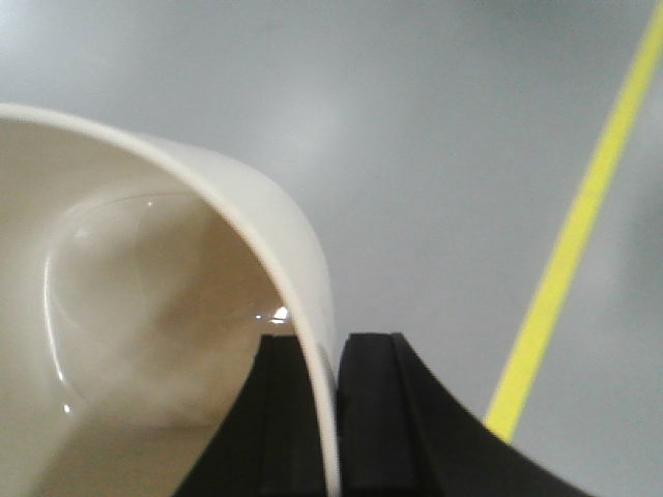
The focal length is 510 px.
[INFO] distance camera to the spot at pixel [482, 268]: 1.22 m
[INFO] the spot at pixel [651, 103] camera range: 1.48 m
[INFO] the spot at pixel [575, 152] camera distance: 1.39 m
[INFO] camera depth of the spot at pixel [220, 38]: 1.65 m
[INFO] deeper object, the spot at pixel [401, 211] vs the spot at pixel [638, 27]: the spot at pixel [638, 27]
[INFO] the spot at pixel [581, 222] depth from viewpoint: 1.27 m
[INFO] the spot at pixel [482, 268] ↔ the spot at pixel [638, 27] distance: 1.06 m
